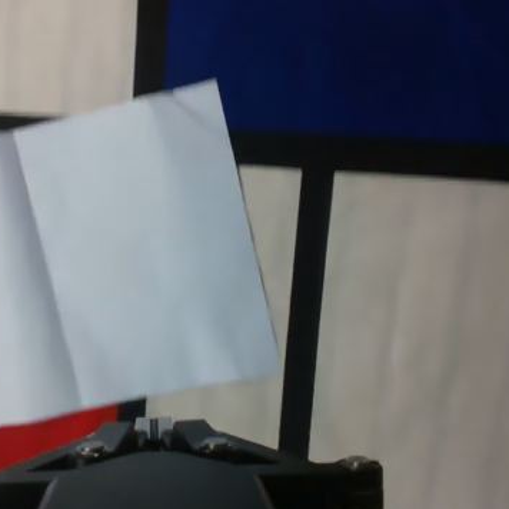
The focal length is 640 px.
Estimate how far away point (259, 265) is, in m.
0.445
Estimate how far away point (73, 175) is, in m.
0.451
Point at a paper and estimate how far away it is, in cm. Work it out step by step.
Position in the image: (49, 248)
Edge pixels: (20, 130), (84, 407)
Size in pixels = sqrt((84 - 20)**2 + (407 - 130)**2) = 284 px
Physical size ~ 20.4 cm
Distance from the camera = focal length * physical size / size in pixels = 640 * 20.4 / 284 = 46.0 cm
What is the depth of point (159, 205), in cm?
44.7
